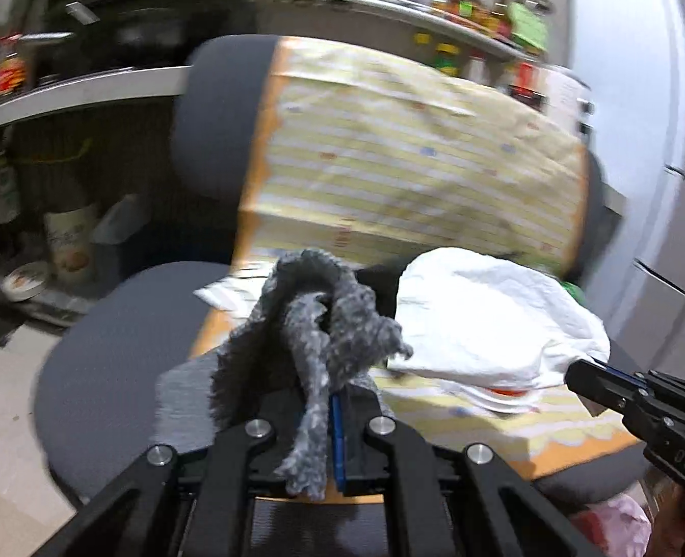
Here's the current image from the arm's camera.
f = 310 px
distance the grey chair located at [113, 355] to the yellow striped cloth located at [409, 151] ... 16.7 inches
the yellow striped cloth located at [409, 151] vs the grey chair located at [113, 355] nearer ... The grey chair
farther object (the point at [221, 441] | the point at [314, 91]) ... The point at [314, 91]
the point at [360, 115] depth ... 15.5 inches
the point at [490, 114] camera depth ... 15.7 inches
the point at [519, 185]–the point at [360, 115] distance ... 10.6 inches
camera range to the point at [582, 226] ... 18.9 inches
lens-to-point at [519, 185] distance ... 16.9 inches
